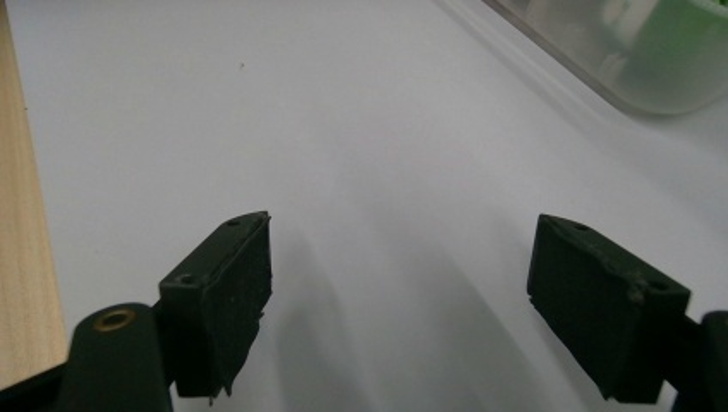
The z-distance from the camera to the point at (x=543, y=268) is 3.5 inches.
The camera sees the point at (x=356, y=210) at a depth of 5.2 inches.
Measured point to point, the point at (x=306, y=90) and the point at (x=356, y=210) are 2.7 inches apart.
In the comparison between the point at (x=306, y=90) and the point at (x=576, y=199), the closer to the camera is the point at (x=576, y=199).
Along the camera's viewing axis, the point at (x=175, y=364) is 2.5 inches out.
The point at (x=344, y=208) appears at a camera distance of 5.2 inches.
